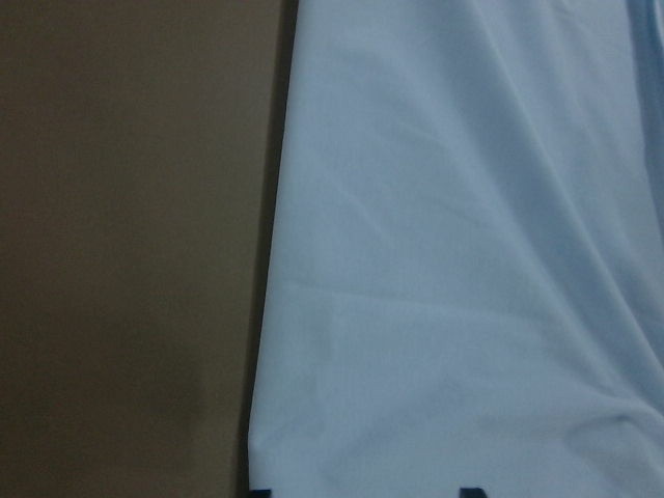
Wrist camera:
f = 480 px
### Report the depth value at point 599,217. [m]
roughly 0.308 metres

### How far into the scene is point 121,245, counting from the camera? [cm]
roughly 18.5 centimetres

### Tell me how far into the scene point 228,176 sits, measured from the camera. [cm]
roughly 20.6 centimetres

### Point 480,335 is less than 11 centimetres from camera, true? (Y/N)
N

